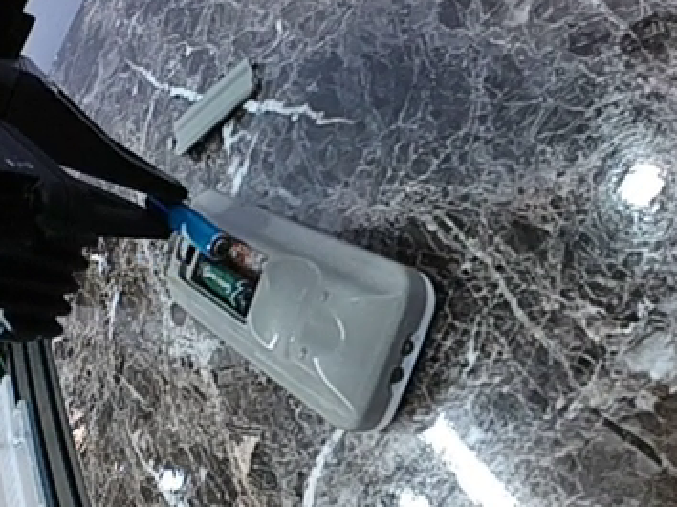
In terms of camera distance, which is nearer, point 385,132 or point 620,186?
point 620,186

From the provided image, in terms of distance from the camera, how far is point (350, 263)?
0.609ft

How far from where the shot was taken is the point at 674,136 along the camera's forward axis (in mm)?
139

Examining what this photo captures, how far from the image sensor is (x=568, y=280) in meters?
0.153

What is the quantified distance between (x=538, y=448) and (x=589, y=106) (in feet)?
0.287

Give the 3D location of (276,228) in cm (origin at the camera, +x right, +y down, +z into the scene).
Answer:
(-2.1, -0.8, 21.7)

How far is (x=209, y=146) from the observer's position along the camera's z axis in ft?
1.012

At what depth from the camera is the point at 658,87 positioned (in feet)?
0.476

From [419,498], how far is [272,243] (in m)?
0.093

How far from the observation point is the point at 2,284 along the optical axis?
0.352 ft

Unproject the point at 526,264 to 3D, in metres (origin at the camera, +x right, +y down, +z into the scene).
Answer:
(0.048, 0.003, 0.163)

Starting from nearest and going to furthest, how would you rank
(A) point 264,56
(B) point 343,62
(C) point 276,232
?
(C) point 276,232 < (B) point 343,62 < (A) point 264,56

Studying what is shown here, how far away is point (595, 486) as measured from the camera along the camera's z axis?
0.134 m

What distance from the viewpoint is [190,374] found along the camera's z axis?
271 mm

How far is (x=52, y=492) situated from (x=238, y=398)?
0.692 feet

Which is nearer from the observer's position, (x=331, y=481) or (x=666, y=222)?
(x=666, y=222)

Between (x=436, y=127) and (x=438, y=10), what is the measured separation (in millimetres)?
46

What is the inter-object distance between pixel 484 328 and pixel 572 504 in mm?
52

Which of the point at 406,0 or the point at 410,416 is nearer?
the point at 410,416

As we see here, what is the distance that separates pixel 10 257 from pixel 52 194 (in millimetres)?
13

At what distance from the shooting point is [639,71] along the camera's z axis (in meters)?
0.150

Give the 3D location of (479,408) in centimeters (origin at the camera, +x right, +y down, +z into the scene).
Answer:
(3.6, 4.0, 16.3)

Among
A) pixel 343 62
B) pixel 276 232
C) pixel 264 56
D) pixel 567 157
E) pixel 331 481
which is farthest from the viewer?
pixel 264 56
